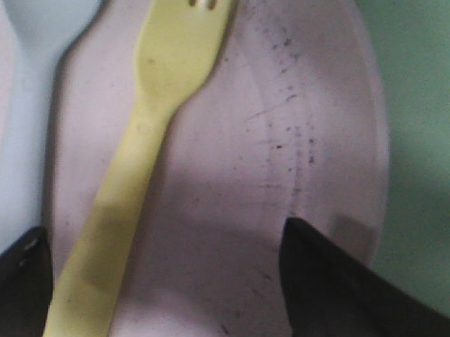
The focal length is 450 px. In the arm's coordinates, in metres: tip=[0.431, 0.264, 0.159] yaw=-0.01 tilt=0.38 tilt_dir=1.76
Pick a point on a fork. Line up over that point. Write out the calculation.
Fork: at (183, 32)
Spot straight below the gripper: (181, 233)
Gap right in the picture: about 0.002 m
Gap up in the picture: about 0.065 m
Picture right, in the arm's axes = (cos(yaw), sin(yaw)) = (cos(-0.01), sin(-0.01)) = (1.000, -0.010)
Picture up, in the arm's axes = (-sin(yaw), cos(yaw)) = (0.010, 1.000)
Move = gap right * picture right + gap up * picture up = 0.002 * (1.000, -0.010) + 0.065 * (0.010, 1.000) = (0.003, 0.065) m
New position = tip + move = (0.431, 0.264) + (0.003, 0.065) = (0.434, 0.329) m
Distance to move = sqrt(0.003^2 + 0.065^2) = 0.065 m
Lined up to begin with (within 0.02 m)? 0.065 >= 0.02, so no
